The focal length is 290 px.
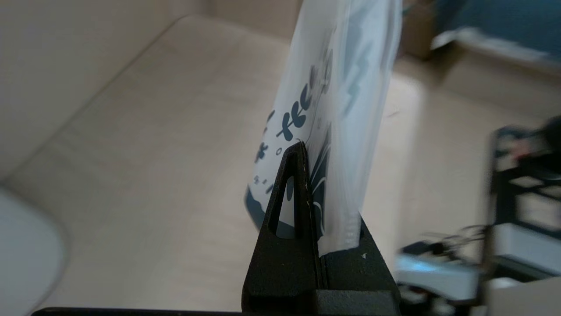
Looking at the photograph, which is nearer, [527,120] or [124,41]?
[124,41]

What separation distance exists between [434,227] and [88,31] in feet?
4.034

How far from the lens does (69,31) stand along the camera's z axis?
0.912ft

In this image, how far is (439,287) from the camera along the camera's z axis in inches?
28.96

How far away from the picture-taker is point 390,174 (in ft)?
0.987

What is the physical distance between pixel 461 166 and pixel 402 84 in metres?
1.152

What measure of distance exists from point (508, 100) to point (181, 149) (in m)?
1.673

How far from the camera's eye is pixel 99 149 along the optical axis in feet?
0.954

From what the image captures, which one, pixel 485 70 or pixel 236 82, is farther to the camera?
pixel 485 70

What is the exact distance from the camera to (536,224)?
1.431 feet

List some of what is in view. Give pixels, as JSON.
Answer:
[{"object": "bag", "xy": [337, 87]}]

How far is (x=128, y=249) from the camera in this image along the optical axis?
0.241 meters

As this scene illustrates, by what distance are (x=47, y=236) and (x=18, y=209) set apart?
3.1 centimetres

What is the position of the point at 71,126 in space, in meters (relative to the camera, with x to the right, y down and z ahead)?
(-0.225, -0.040, 0.303)

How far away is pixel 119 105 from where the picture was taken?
0.321 m

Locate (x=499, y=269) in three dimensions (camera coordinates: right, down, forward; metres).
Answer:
(0.305, 0.148, 0.399)

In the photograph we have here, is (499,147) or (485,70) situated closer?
(499,147)

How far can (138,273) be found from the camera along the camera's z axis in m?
0.231
